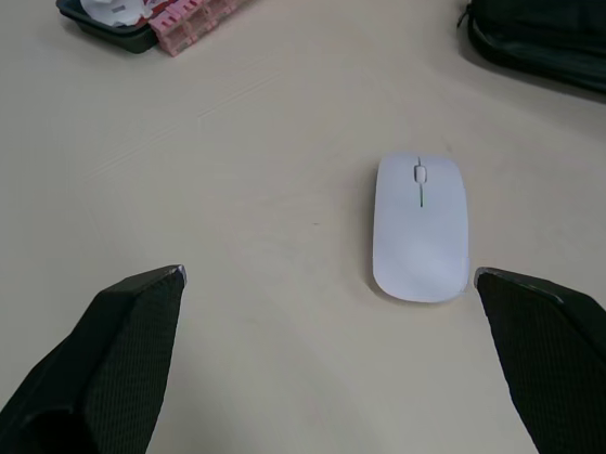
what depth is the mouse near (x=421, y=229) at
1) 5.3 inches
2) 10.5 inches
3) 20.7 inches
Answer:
2) 10.5 inches
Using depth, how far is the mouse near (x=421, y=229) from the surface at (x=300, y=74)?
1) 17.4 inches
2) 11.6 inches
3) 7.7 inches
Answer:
3) 7.7 inches
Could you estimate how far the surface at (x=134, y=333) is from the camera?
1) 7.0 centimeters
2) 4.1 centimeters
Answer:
1) 7.0 centimeters
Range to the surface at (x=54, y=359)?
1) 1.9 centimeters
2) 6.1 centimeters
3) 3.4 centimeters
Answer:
2) 6.1 centimeters
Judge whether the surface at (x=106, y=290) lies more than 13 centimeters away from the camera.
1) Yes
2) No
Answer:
2) No
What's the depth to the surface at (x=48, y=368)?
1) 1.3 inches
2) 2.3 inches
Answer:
2) 2.3 inches
